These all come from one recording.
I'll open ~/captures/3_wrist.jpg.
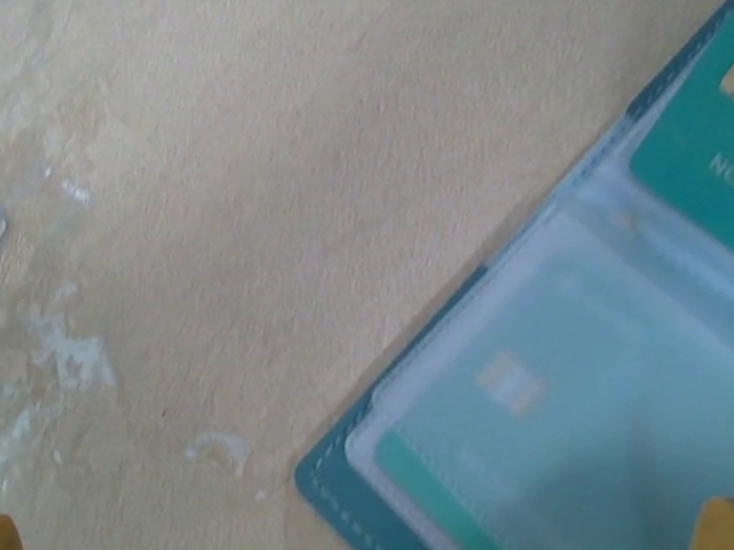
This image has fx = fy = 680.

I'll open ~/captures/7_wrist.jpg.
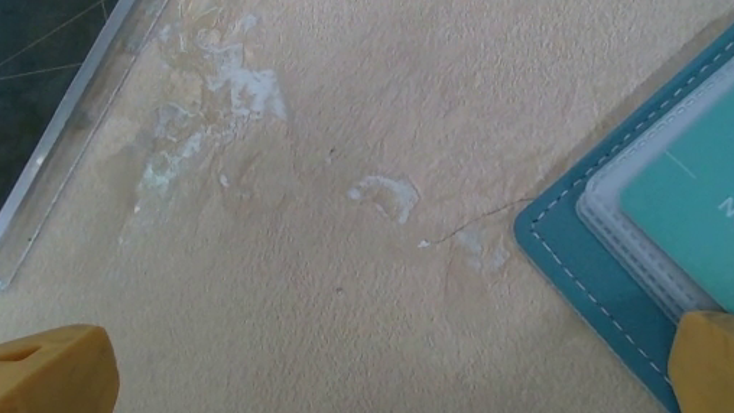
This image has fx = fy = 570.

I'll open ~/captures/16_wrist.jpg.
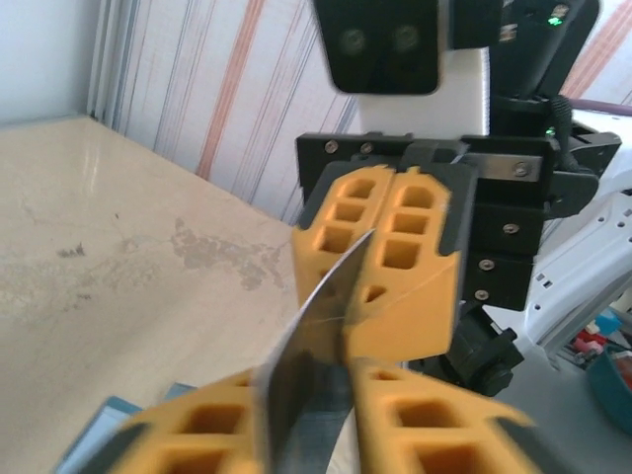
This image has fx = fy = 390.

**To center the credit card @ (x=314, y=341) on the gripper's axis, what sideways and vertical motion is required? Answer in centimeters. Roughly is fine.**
0 centimetres to the left, 1 centimetre up

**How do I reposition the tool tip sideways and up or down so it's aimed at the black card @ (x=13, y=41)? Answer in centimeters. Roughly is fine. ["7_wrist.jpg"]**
9 centimetres to the left, 3 centimetres up

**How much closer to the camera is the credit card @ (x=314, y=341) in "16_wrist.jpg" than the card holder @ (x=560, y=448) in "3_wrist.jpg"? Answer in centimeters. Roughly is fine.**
3 centimetres

